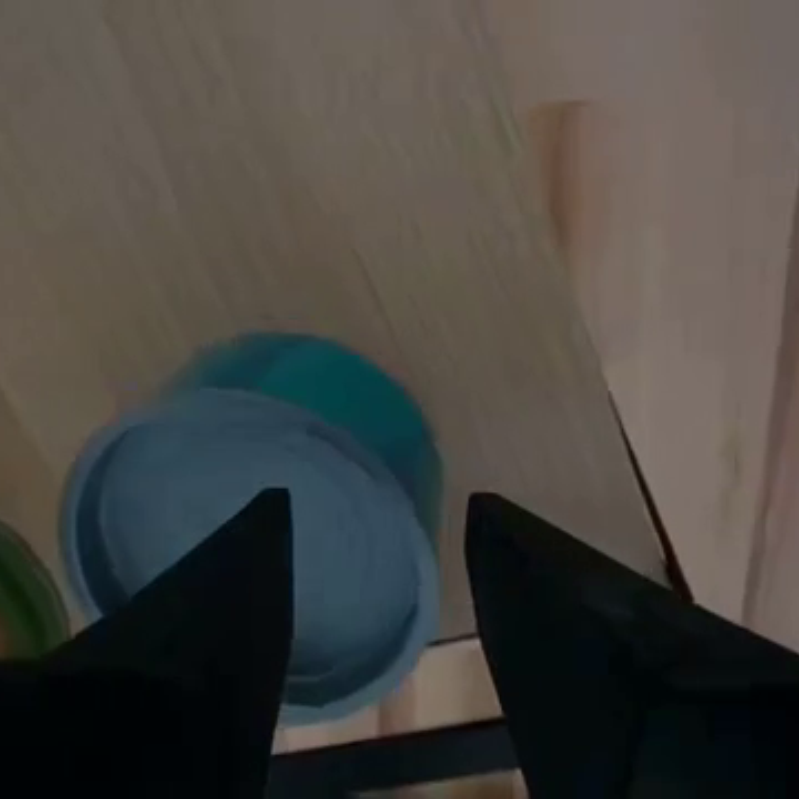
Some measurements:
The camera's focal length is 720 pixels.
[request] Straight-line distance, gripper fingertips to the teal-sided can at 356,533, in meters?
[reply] 0.015 meters
